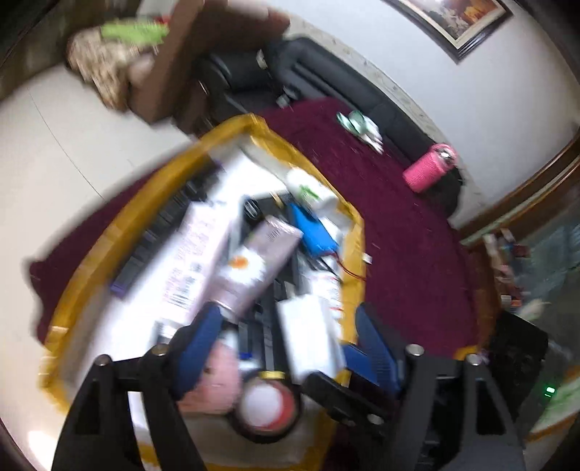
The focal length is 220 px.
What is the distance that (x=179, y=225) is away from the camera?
15.3 centimetres

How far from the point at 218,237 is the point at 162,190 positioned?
55mm

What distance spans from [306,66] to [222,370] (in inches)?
66.15

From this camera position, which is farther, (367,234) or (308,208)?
(367,234)

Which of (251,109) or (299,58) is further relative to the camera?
(299,58)

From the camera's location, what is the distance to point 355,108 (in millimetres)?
1269

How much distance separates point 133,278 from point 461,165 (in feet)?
6.956

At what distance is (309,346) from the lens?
4.67 inches

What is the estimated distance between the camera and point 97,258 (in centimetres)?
9.3

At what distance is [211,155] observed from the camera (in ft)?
0.639

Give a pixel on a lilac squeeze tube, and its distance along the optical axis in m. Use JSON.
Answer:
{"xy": [254, 268], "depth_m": 0.149}

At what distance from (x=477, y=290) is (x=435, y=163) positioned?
547 mm

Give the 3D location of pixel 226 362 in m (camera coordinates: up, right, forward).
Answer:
(-0.066, -0.034, 0.110)

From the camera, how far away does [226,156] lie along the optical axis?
22.4cm

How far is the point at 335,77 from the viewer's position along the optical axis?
1.165 m

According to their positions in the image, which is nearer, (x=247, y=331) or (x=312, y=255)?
(x=247, y=331)

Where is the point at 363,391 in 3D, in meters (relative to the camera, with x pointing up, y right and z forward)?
(-0.155, 0.080, 0.191)

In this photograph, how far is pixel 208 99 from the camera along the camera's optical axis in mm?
1015
